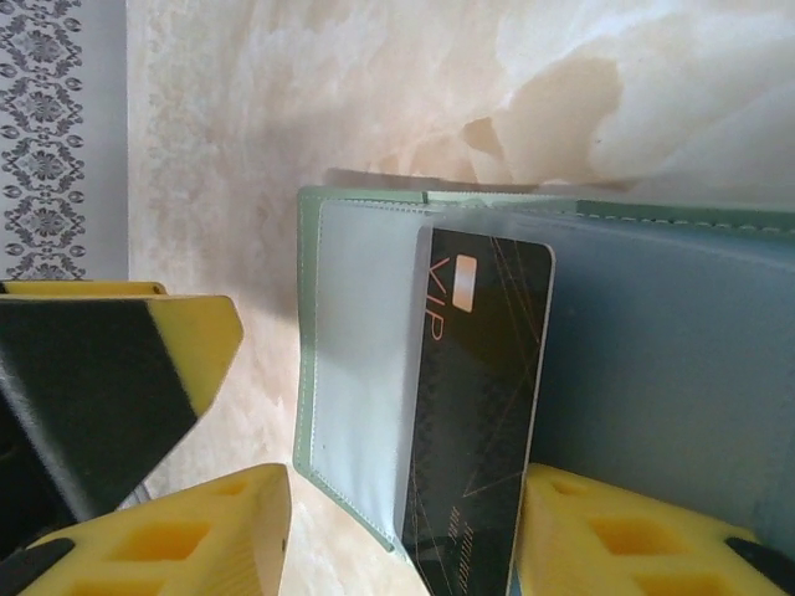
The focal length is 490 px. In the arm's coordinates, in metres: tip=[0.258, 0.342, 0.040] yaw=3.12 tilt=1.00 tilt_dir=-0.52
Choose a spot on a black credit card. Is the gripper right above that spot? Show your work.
Black credit card: pixel (478, 411)
Spot straight below the gripper: (436, 476)
Offset right in the image ≈ 0.012 m
Offset up in the image ≈ 0.015 m
Image right, in the arm's axes = (cos(yaw), sin(yaw)) = (cos(3.12), sin(3.12)) = (-1.000, 0.022)
Image up, in the arm's axes = (-sin(yaw), cos(yaw)) = (-0.022, -1.000)
Move = offset right · image right + offset up · image up = 0.012 · (-1.000, 0.022) + 0.015 · (-0.022, -1.000) = (-0.012, -0.015) m
Goal = tip + move = (0.258, 0.342) + (-0.012, -0.015) = (0.246, 0.327) m
Distance to move = √((-0.012)² + (-0.015)²) = 0.019 m
Lined up (within 0.02 m)? 0.019 < 0.02, so yes
